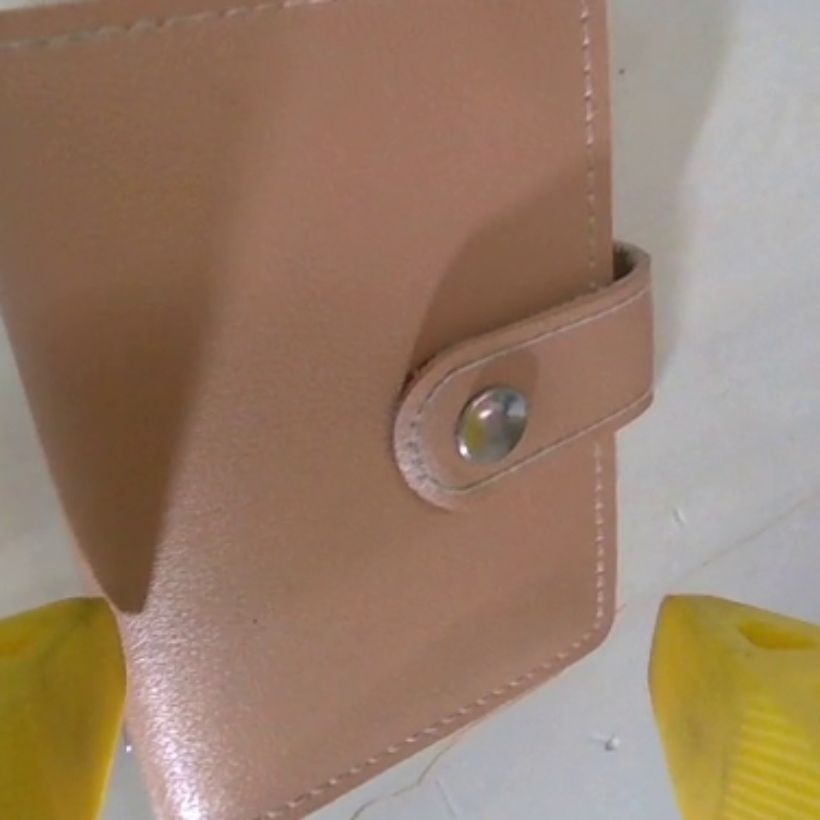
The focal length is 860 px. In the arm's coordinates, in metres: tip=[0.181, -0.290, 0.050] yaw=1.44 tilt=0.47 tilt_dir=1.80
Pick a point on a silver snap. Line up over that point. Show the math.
Silver snap: pixel (493, 415)
Where the gripper would land: (344, 584)
Offset right in the image ~ 0.019 m
Offset up in the image ~ 0.020 m
Image right, in the arm's axes = (cos(yaw), sin(yaw)) = (cos(1.44), sin(1.44)) = (0.130, 0.991)
Image up, in the arm's axes = (-sin(yaw), cos(yaw)) = (-0.991, 0.130)
Move = offset right * image right + offset up * image up = 0.019 * (0.130, 0.991) + 0.020 * (-0.991, 0.130) = (-0.017, 0.021) m
Goal = tip + move = (0.181, -0.290) + (-0.017, 0.021) = (0.164, -0.269) m
Distance to move = sqrt((-0.017)**2 + 0.021**2) = 0.027 m
Lined up to begin with (within 0.02 m)? 0.027 >= 0.02, so no
